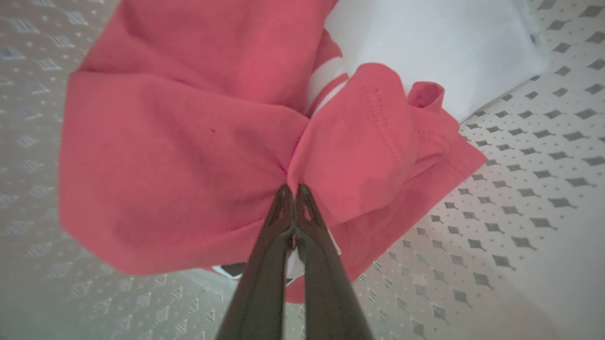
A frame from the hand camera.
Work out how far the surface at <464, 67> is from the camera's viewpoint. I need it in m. 0.155 meters
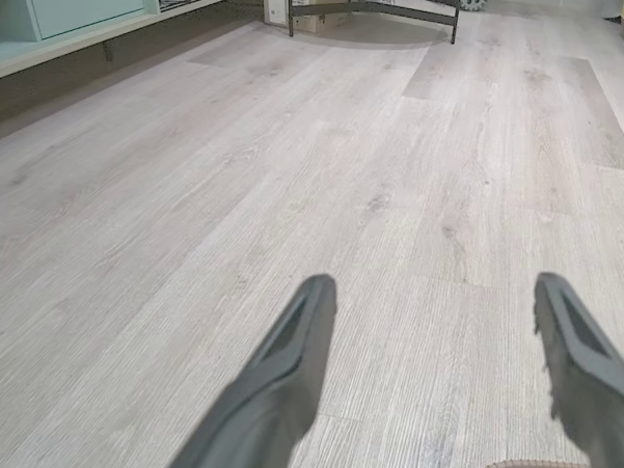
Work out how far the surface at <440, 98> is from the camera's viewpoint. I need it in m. 1.645 meters
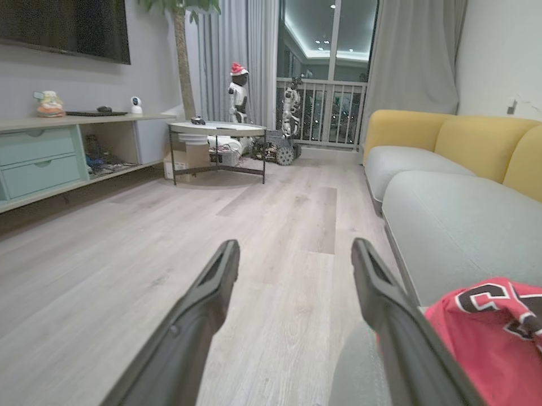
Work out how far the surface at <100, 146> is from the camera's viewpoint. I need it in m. 2.223 meters
